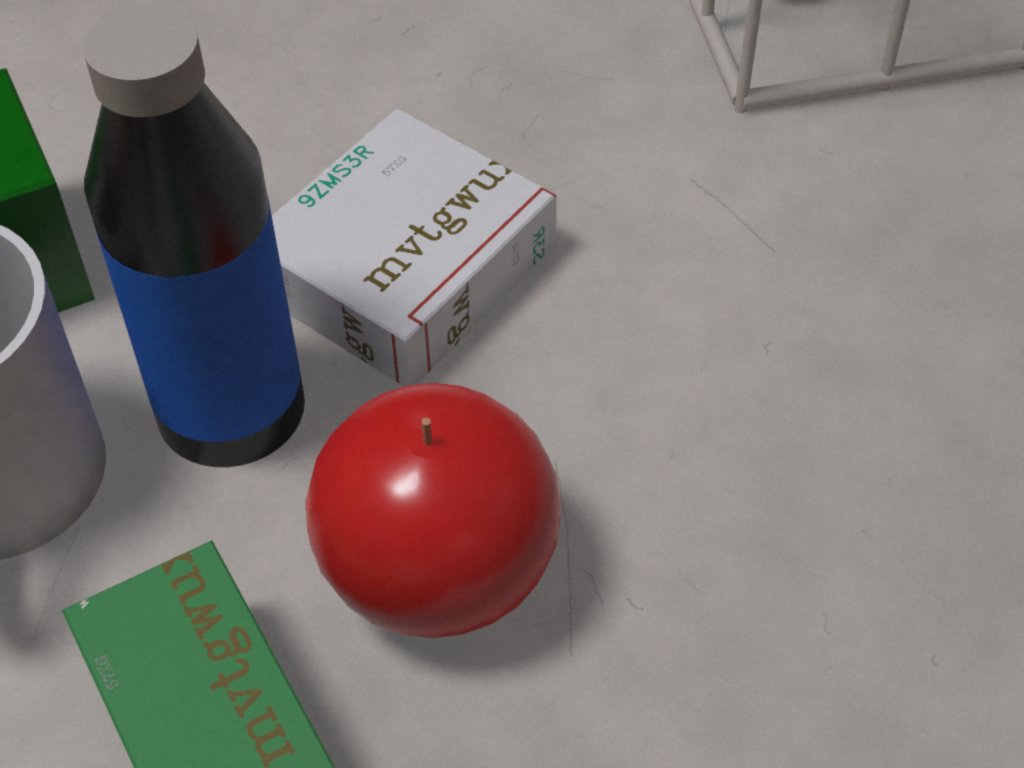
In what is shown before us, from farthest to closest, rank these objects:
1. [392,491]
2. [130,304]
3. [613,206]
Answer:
[613,206]
[130,304]
[392,491]

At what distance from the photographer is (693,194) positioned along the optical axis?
612 mm

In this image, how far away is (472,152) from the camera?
58.6 centimetres

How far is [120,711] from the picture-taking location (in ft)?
1.44

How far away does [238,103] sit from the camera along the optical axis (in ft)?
2.11

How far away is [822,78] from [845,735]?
0.909 ft

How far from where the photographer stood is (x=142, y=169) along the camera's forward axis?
1.434 feet

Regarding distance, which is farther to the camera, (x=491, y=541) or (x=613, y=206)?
(x=613, y=206)

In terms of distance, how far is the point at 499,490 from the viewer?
45.4 centimetres

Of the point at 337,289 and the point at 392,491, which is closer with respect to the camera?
the point at 392,491

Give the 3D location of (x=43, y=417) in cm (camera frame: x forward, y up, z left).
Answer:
(48.4, -1.0, 14.1)

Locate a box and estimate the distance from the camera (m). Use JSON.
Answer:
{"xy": [409, 245], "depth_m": 0.559}

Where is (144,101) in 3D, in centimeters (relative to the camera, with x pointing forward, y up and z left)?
(42.1, 7.4, 9.6)

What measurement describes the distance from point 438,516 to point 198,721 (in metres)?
0.09

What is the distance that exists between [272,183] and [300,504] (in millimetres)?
148

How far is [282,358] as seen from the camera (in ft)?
1.69

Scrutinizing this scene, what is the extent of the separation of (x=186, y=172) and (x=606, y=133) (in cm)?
23.4

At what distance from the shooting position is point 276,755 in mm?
432
